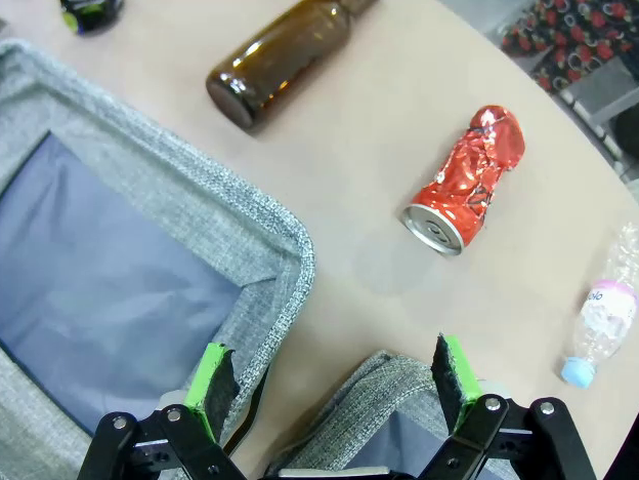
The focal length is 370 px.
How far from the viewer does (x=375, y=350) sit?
0.854 feet

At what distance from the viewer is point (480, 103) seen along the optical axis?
1.011 feet

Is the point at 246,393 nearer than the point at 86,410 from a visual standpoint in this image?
Yes

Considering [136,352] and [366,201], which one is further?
[366,201]

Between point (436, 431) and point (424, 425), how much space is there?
1.2 centimetres

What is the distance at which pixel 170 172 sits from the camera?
23.6 centimetres

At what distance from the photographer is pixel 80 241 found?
0.234 meters

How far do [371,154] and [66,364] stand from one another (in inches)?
11.15

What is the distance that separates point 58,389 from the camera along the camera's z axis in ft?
0.699

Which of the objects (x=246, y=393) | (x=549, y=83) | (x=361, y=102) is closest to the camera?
(x=246, y=393)

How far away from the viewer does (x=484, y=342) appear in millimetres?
273

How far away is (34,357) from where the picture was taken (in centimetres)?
21.3

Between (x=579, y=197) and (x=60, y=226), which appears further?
(x=579, y=197)

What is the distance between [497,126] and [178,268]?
0.844ft

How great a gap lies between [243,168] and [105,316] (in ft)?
0.482

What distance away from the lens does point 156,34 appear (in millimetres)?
275

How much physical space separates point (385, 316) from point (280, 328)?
0.428 feet

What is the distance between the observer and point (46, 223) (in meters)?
0.230

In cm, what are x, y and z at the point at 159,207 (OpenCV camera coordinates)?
(-11.2, -2.3, 24.3)

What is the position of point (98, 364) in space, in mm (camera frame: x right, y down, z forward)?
(-158, 88, 223)

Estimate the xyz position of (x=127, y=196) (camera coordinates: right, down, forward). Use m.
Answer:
(-0.138, -0.032, 0.242)

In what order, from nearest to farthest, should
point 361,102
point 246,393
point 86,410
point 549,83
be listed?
point 246,393, point 86,410, point 361,102, point 549,83

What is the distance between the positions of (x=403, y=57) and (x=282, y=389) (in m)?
0.293
